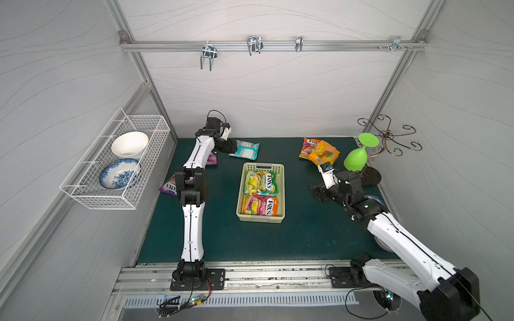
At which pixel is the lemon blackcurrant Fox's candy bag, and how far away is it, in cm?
(264, 205), 92.5 cm
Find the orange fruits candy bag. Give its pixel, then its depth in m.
(309, 144), 1.196 m
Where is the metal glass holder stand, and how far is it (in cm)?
(388, 136), 81.7 cm
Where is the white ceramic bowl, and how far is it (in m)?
(128, 145), 0.769 m
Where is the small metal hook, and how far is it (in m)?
(298, 47), 0.802 m
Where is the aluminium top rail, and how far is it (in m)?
(125, 45), 0.783 m
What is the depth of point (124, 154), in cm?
66.1
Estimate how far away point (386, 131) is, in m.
0.82
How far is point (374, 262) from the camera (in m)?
0.64
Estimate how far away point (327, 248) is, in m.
0.83
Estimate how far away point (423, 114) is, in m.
0.82
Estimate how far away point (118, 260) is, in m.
0.76
